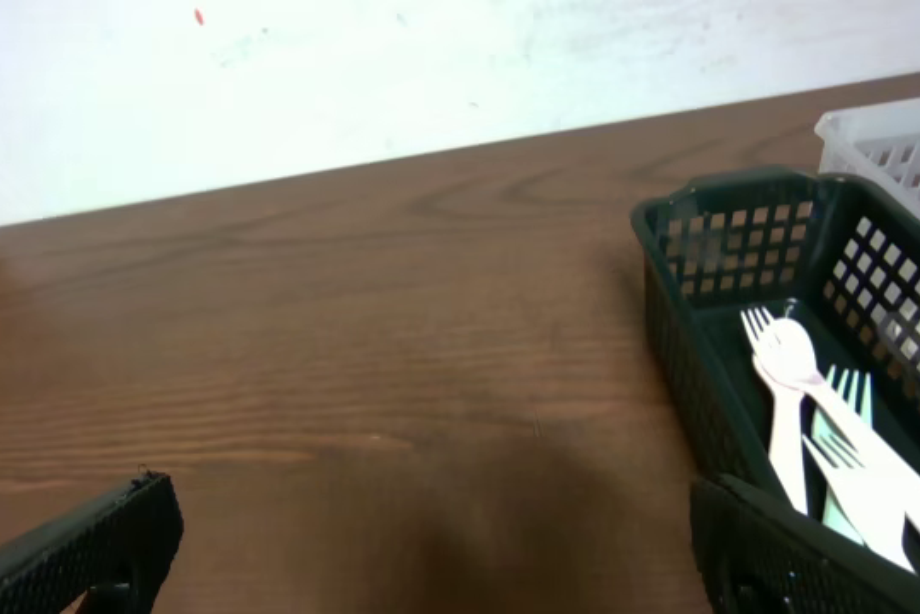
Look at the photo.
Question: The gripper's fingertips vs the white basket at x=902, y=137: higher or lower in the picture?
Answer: In the picture, the gripper's fingertips appear lower than the white basket at x=902, y=137.

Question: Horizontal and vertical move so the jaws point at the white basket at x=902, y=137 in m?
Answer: You'd go 0.298 m to the right and 0.017 m up.

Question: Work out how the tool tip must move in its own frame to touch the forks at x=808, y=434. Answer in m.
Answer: The fingertips will meet the forks at x=808, y=434 after a gripper-frame move of 0.196 m to the right, 0.110 m down and 0.155 m forward.

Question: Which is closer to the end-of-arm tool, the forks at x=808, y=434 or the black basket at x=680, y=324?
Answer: The black basket.

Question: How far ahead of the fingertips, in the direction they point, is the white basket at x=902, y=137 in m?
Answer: I'd say 0.286 m.

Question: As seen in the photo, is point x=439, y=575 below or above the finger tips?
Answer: Point x=439, y=575 appears below the finger tips in the photo.

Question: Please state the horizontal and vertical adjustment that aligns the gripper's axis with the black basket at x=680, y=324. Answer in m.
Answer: Aligning the claw with the black basket at x=680, y=324 in the gripper's own frame takes 0.123 m to the right and 0.053 m down.

